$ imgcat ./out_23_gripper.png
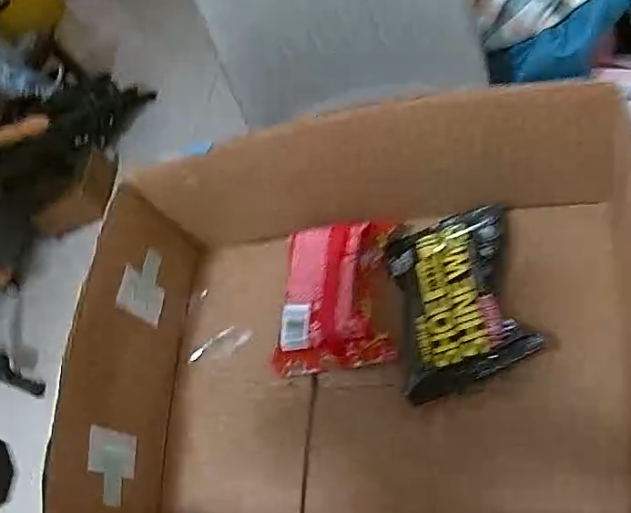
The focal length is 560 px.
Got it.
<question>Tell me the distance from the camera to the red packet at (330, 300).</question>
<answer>13.7 inches</answer>
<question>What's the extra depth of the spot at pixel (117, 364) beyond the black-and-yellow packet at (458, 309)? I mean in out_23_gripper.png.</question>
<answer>2.2 inches</answer>
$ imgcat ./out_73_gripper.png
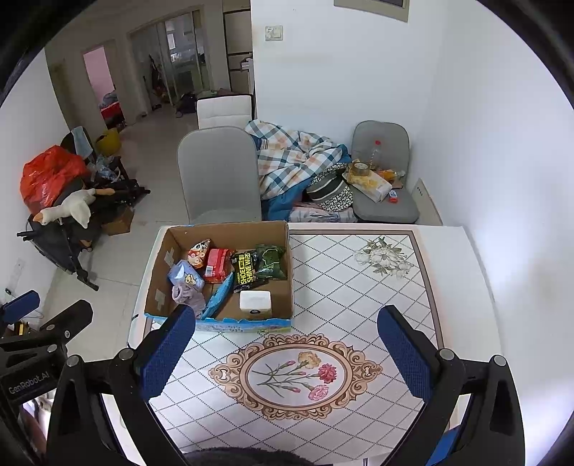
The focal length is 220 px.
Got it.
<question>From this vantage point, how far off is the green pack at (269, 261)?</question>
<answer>21.4 inches</answer>
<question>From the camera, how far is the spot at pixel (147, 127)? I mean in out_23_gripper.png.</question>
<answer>76.5 inches</answer>
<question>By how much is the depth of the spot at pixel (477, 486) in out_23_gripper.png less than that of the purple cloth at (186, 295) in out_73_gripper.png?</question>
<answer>6.3 inches</answer>
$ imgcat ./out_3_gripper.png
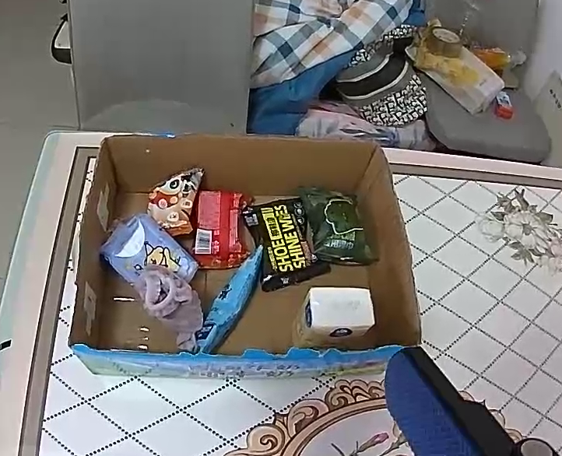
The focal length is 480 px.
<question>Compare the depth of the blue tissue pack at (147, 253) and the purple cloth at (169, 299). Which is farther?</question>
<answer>The blue tissue pack</answer>
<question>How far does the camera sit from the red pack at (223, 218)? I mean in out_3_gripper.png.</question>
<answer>22.4 inches</answer>
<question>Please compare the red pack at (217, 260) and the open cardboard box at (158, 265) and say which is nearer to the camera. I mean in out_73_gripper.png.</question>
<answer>The open cardboard box</answer>
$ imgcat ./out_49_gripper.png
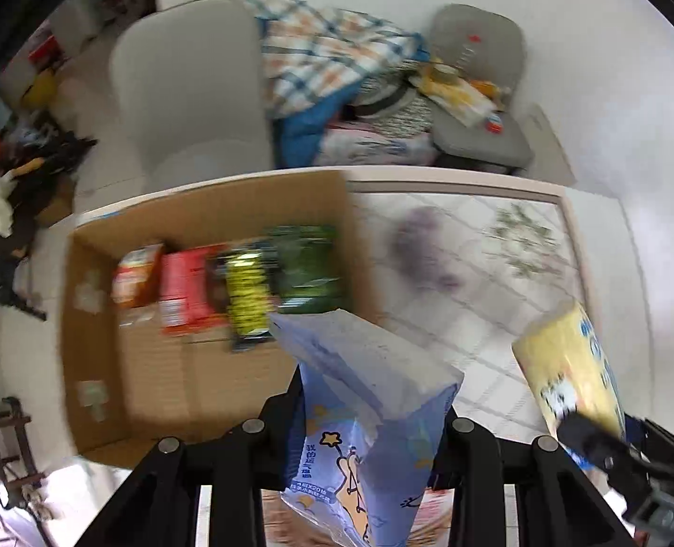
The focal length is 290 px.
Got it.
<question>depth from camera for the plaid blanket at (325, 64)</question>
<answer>25.8 inches</answer>
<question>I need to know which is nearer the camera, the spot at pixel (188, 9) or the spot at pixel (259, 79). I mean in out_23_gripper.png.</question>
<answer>The spot at pixel (259, 79)</answer>
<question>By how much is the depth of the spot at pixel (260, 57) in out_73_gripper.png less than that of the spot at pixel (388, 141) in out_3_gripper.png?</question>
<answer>17.2 inches</answer>
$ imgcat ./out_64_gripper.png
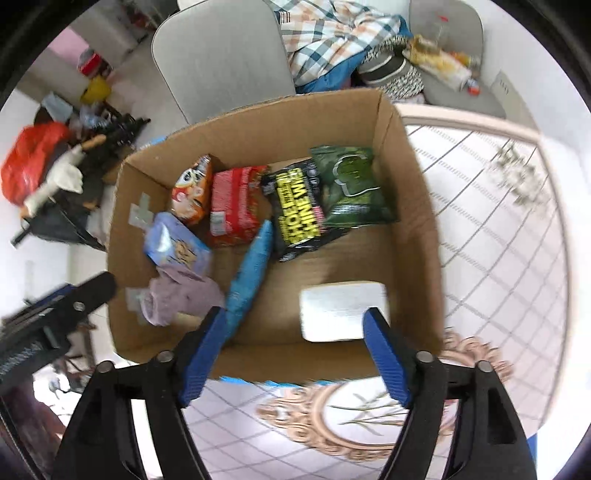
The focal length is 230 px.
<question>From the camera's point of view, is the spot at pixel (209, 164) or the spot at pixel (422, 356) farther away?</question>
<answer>The spot at pixel (209, 164)</answer>
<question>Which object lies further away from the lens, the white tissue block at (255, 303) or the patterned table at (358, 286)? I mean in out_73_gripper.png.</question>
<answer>The patterned table</answer>
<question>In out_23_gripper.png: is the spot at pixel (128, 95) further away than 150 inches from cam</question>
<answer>No</answer>
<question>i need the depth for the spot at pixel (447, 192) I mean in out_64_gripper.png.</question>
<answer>10.1 inches</answer>
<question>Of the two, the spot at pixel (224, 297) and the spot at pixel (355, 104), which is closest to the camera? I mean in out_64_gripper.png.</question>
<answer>The spot at pixel (355, 104)</answer>
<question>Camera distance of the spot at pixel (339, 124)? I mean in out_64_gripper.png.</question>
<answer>8.9 inches</answer>
